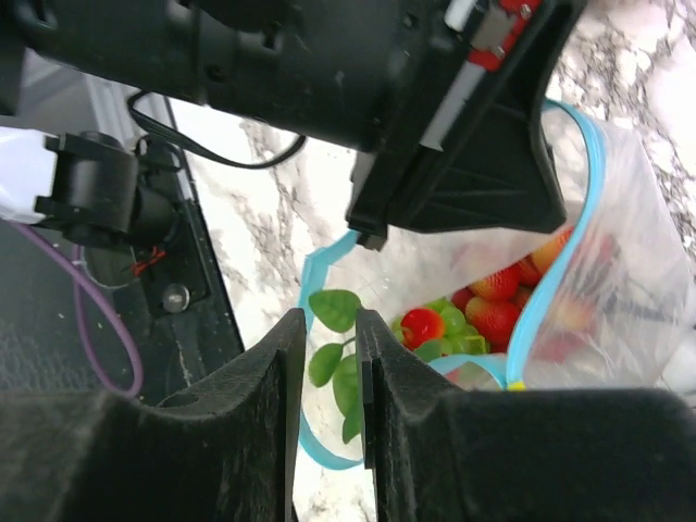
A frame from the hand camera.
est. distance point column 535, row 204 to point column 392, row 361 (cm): 12
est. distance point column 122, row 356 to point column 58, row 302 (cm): 11
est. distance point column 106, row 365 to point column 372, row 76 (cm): 45
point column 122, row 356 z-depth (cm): 45
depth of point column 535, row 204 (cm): 18
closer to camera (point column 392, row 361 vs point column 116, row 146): point column 392, row 361
